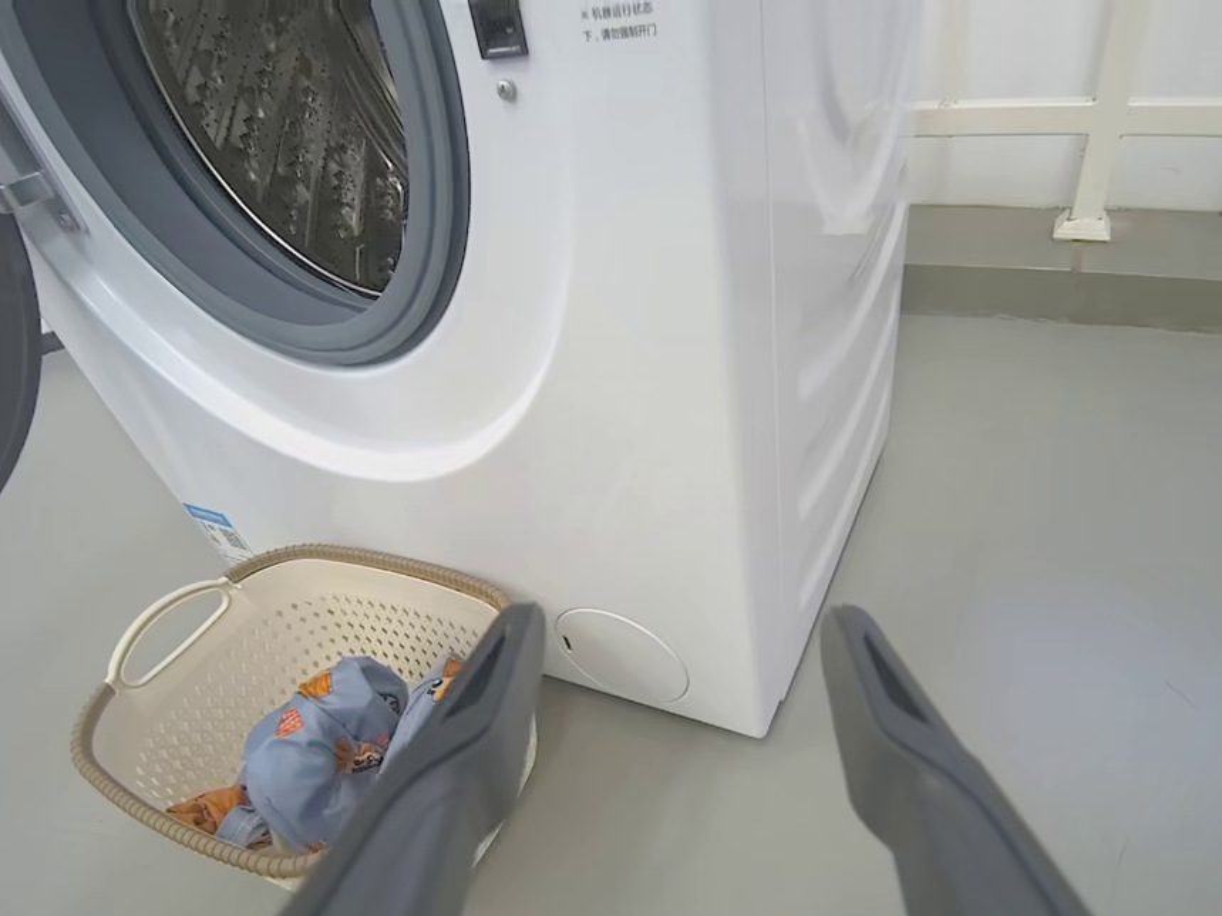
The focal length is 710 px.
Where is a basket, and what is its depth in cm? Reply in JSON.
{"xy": [322, 602], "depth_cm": 58.4}
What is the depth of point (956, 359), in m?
0.918
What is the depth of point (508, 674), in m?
0.085
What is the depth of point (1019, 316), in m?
0.963
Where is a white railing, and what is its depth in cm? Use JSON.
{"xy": [1111, 115], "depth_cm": 86.9}
